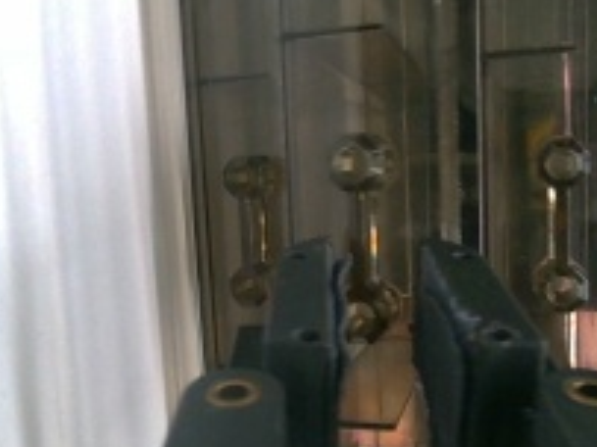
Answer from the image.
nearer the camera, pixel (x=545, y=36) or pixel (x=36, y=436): Pixel (x=36, y=436).
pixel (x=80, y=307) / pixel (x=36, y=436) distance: 0.024 m.
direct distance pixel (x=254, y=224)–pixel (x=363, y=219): 0.033 m.
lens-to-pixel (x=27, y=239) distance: 0.108 m.
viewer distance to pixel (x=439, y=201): 0.125 m.
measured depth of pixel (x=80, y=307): 0.121 m.
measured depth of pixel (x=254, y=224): 0.149 m.
